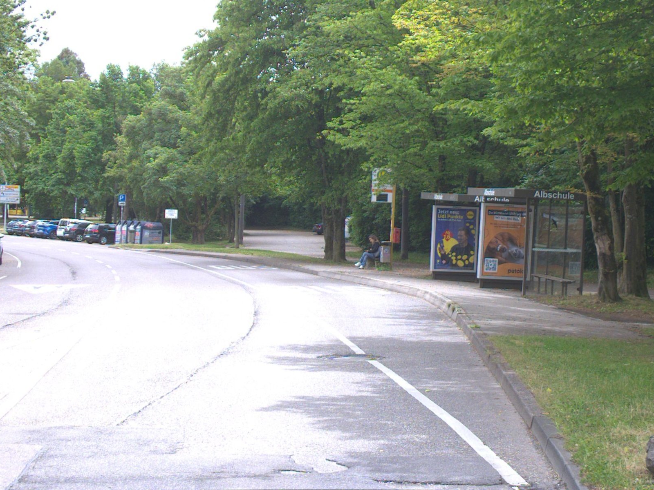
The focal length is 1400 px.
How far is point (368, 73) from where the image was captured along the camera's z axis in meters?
43.7

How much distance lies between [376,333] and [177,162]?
52826 mm

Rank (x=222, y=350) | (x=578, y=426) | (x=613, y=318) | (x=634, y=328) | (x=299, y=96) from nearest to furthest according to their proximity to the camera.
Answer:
1. (x=578, y=426)
2. (x=222, y=350)
3. (x=634, y=328)
4. (x=613, y=318)
5. (x=299, y=96)

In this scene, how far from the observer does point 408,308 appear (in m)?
26.4

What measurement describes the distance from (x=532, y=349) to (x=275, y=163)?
44.7 meters

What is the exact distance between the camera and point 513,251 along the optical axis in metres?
34.8

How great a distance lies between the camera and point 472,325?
70.1 ft

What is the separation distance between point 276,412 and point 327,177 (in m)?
45.6

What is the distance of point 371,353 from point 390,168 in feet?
99.9

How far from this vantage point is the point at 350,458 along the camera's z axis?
919 cm

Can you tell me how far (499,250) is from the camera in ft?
114

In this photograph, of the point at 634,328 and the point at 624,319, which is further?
the point at 624,319

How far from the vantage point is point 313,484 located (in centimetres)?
832

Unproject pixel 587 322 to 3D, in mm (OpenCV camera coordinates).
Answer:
(4304, 1279, 23186)

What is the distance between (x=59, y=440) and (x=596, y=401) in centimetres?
453

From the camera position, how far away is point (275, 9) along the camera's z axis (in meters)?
56.6

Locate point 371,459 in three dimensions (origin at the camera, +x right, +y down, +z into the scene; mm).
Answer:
(293, 1406, 9229)

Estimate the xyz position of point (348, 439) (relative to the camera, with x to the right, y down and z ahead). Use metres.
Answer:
(0.15, 1.39, 10.06)

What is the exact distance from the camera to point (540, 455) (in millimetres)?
9462

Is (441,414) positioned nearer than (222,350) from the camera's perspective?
Yes

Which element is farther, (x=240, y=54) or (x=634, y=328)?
(x=240, y=54)

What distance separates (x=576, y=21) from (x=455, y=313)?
25.8 ft

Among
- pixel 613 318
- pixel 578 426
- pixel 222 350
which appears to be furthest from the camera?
pixel 613 318
